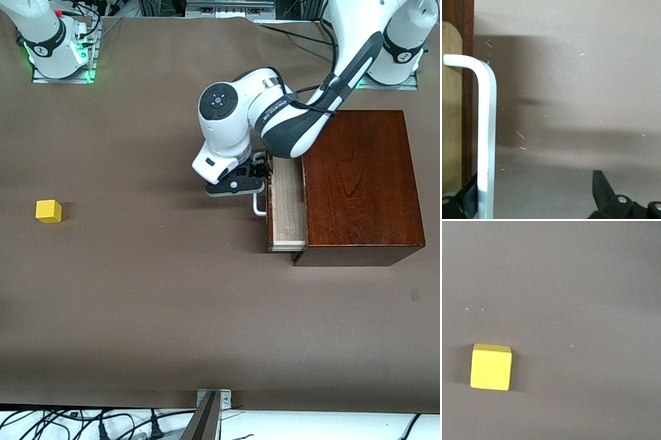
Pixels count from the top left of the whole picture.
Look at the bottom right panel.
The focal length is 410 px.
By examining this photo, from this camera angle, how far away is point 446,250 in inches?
21.14

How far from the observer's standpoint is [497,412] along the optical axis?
0.580 m

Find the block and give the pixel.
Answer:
(492,367)

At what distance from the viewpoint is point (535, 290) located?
561mm

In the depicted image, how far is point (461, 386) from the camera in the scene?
1.861ft

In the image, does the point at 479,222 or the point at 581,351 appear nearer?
the point at 479,222

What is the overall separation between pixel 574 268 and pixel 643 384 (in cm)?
18.8

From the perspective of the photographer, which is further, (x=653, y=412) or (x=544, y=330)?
(x=653, y=412)

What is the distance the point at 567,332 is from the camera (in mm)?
576

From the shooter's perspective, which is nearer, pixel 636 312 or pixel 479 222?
pixel 479 222

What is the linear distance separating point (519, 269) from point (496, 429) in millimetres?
228

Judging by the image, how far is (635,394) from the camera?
60.2cm

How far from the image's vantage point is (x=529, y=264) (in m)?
0.555

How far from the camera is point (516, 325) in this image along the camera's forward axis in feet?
1.854

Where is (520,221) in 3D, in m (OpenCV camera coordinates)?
(-0.042, -0.142, 0.545)

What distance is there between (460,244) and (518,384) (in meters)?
0.207

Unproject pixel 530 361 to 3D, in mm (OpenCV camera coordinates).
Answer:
(-31, 43, 575)

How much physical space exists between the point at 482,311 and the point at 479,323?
0.058ft
